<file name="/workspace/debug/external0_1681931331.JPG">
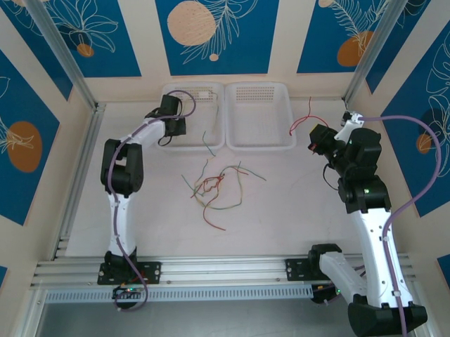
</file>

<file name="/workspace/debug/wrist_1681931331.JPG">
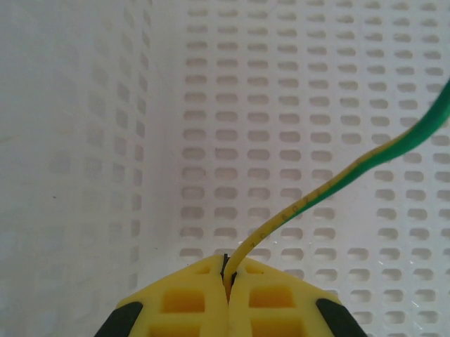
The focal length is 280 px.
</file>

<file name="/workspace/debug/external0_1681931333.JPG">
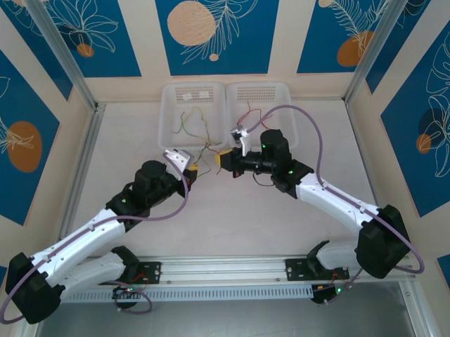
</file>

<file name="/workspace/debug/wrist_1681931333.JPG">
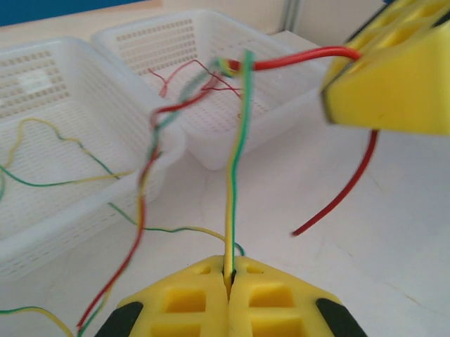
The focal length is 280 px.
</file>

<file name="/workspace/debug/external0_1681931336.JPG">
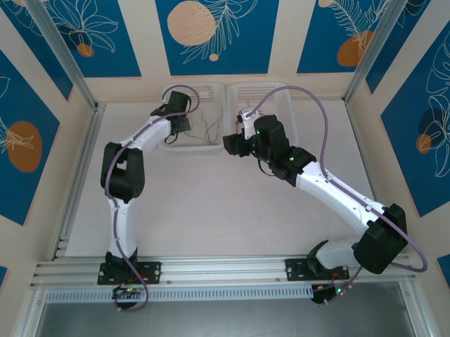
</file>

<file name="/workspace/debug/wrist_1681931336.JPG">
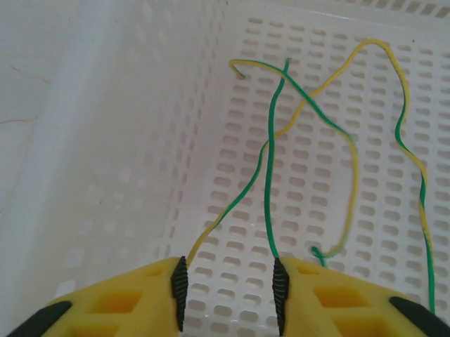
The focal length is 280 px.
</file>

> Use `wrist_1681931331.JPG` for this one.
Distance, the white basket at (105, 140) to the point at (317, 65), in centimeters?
About 11.1cm
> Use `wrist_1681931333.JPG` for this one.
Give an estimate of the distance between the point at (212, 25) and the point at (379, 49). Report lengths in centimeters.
About 53.9cm
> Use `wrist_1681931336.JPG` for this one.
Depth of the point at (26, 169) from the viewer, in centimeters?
About 8.0cm
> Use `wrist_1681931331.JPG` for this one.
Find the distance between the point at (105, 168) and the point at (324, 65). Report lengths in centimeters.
About 11.7cm
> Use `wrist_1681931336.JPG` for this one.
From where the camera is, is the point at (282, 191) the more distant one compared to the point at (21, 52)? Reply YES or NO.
NO
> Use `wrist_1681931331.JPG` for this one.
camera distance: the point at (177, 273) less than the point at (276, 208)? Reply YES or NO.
YES
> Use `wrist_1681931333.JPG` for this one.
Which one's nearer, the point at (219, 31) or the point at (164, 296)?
The point at (164, 296)
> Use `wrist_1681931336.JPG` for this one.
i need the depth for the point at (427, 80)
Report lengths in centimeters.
About 19.2cm
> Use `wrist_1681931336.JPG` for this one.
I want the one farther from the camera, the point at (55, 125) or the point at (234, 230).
The point at (234, 230)
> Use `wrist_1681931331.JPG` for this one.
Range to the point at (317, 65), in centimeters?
About 14.2cm
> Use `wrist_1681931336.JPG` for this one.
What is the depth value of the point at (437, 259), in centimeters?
About 16.8cm
